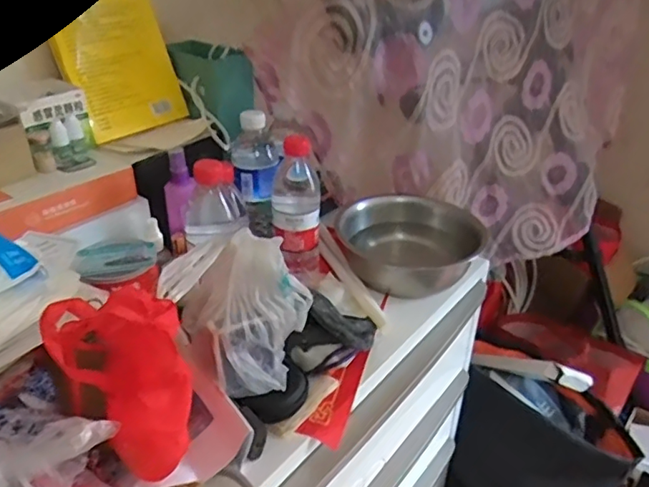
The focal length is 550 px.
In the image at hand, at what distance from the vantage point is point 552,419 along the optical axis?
1.117m

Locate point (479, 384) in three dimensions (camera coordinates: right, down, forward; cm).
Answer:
(29.7, 27.2, 106.3)

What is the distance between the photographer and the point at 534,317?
142.8 centimetres

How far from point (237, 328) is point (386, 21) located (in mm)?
430

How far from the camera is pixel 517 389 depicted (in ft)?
3.698

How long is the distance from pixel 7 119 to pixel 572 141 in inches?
36.21

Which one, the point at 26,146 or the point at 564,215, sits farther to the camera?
the point at 564,215

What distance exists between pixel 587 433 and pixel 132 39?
103.6 centimetres

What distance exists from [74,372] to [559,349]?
1.183 m

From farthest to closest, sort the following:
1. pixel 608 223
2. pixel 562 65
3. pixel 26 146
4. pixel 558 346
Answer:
pixel 608 223
pixel 558 346
pixel 562 65
pixel 26 146

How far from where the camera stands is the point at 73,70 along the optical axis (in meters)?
0.649

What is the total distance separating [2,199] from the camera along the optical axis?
56.3 centimetres

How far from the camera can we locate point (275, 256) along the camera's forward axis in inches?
19.86

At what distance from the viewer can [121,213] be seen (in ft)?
2.120

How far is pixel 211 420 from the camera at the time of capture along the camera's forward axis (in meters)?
0.523

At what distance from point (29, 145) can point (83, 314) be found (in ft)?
0.982

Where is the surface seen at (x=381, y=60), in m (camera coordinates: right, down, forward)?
(0.072, -0.234, 0.707)

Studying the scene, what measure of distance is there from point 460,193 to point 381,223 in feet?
0.534

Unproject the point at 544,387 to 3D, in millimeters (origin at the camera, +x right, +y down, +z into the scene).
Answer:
(446, 291, 1121)

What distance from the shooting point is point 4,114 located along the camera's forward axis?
0.558m

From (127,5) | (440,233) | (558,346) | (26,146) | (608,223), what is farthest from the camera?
(608,223)

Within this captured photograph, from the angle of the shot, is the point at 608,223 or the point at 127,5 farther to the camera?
the point at 608,223

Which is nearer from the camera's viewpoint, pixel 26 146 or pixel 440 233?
pixel 26 146
